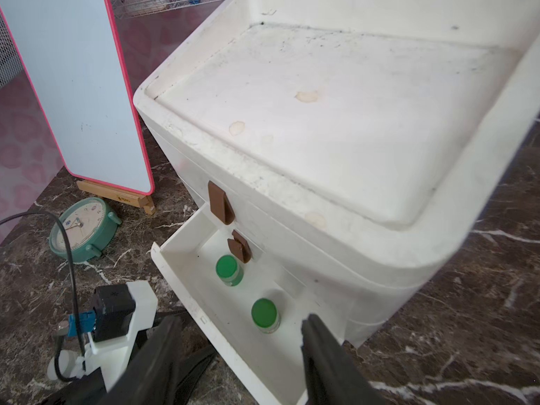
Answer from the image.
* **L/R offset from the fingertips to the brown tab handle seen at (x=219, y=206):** left 0.6 inches
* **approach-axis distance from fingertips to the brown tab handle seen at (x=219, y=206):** 4.2 inches
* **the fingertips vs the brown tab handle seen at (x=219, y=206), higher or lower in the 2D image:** lower
